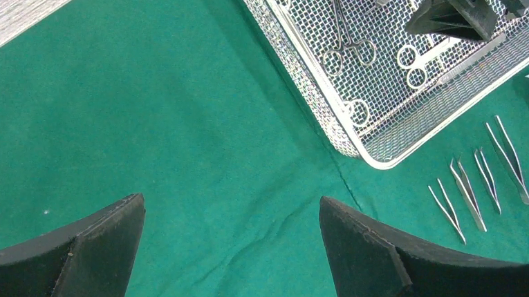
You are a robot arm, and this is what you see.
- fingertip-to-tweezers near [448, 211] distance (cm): 36.7
